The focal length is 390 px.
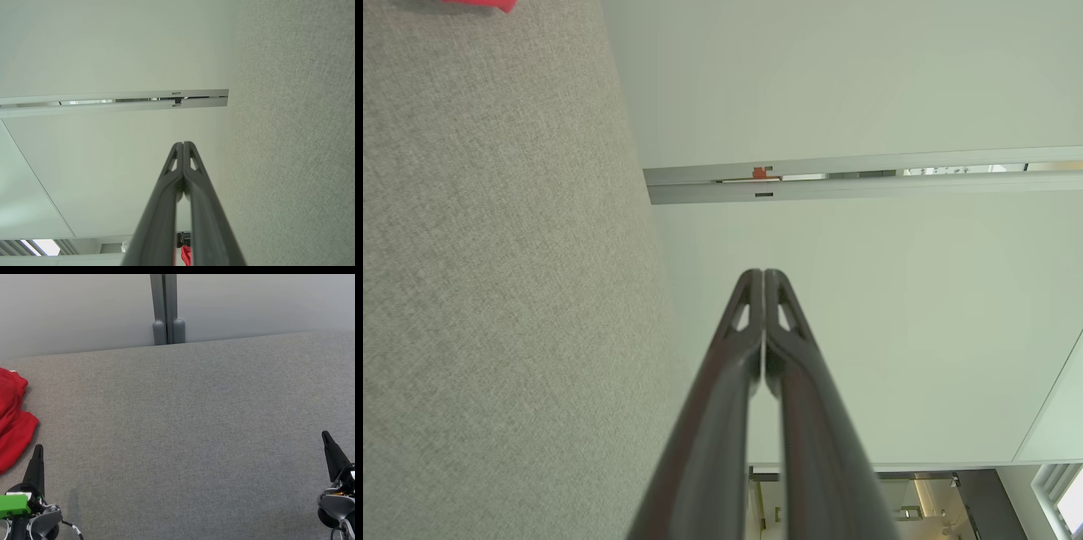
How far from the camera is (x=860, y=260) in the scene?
2.584 feet

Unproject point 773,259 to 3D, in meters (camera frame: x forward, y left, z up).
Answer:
(0.811, -0.109, 0.023)

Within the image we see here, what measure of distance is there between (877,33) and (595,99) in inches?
19.26

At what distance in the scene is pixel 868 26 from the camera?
0.56 meters

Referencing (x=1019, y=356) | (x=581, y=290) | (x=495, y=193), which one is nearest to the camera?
(x=495, y=193)

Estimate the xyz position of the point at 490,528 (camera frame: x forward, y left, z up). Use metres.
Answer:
(0.196, 0.116, -0.130)

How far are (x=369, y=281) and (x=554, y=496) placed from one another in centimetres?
17.2

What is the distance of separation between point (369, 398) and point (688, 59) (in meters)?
0.63

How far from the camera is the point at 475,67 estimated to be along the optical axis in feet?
0.60

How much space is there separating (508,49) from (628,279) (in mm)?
201

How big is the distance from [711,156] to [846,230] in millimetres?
304

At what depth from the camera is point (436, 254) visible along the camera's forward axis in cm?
16.6

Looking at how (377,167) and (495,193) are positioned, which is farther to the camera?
(495,193)

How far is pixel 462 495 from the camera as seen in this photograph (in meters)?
0.18

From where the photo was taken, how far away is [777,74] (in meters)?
0.62

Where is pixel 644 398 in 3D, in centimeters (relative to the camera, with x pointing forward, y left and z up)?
(38.5, 7.7, -12.7)

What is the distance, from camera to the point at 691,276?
0.86m

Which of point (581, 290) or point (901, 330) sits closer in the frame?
point (581, 290)

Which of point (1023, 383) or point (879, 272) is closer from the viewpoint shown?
point (879, 272)

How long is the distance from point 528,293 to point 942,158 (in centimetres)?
69.7

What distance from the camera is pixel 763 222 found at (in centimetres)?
76.9

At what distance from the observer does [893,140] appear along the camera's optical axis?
0.65m

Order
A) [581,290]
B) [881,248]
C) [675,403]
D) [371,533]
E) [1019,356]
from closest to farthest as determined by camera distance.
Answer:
1. [371,533]
2. [581,290]
3. [675,403]
4. [881,248]
5. [1019,356]
